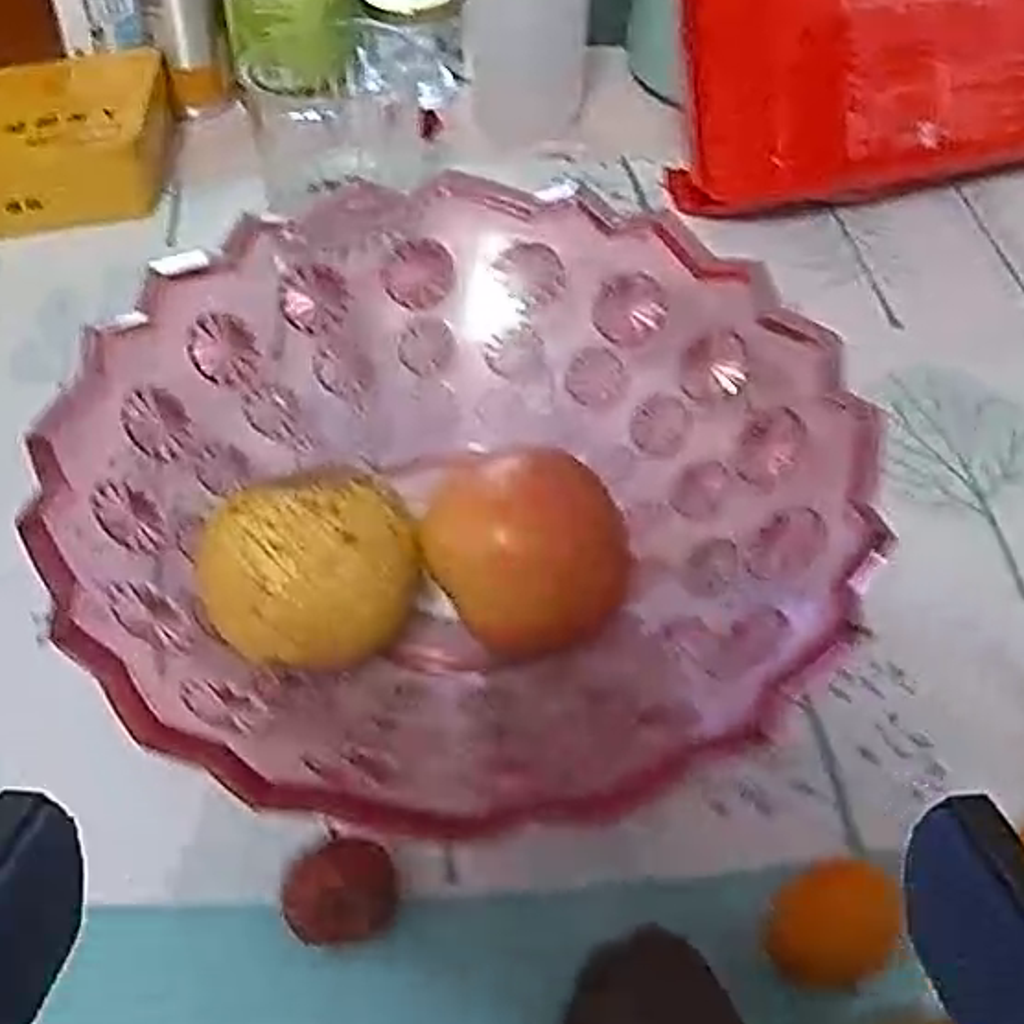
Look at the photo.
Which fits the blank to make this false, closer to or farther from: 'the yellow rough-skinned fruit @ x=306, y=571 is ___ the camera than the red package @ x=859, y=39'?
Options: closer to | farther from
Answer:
farther from
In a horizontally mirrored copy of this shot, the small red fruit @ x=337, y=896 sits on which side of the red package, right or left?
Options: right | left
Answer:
right
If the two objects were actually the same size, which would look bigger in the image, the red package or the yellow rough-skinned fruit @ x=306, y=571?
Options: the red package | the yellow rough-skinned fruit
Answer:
the yellow rough-skinned fruit
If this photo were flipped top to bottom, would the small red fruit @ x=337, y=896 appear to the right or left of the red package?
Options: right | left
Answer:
left
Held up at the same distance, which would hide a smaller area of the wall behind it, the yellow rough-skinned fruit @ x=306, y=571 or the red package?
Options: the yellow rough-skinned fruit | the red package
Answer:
the yellow rough-skinned fruit
